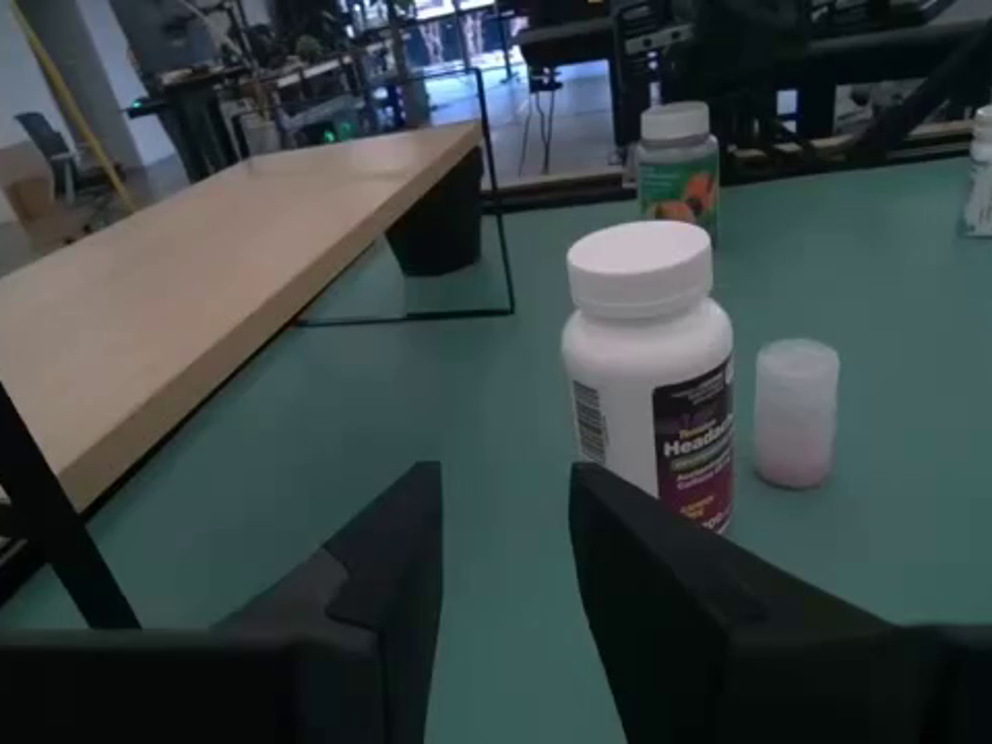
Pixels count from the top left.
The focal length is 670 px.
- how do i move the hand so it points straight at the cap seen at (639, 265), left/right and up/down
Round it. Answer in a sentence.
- In its own frame, the gripper should go toward the cap seen at (639, 265) by 2 inches right and 1 inch up.
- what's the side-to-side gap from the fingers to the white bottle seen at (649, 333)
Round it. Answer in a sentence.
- Seen from the wrist camera, the white bottle seen at (649, 333) is offset from the fingertips by 2 inches right.
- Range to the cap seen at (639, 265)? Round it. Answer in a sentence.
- Relative to the camera, the cap seen at (639, 265) sits at a depth of 9 inches.
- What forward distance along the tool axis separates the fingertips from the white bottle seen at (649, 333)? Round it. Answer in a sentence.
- Only counting the approach direction, the white bottle seen at (649, 333) is forward of the fingertip plane by 5 inches.
